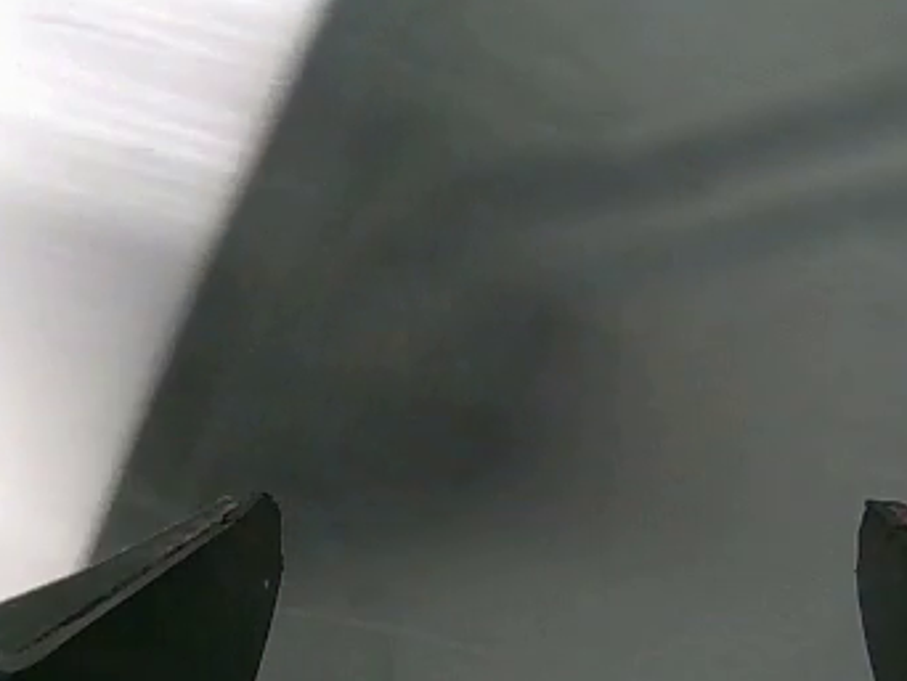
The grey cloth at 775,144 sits 0.111 m from the gripper's fingertips.
